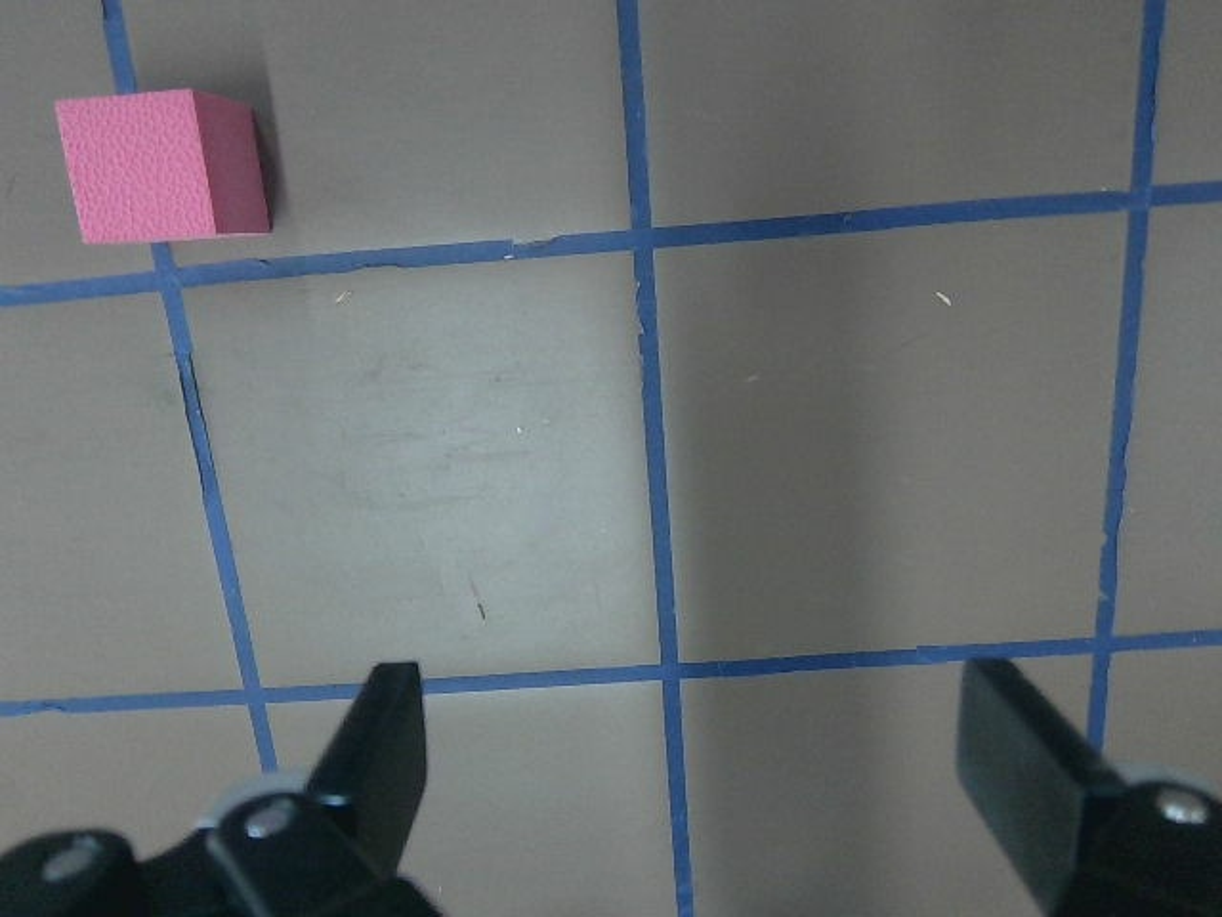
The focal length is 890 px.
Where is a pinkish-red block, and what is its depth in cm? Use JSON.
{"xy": [163, 163], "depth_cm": 36.9}
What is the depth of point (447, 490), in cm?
46.8
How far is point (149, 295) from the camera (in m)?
0.44
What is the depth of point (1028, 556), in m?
0.47
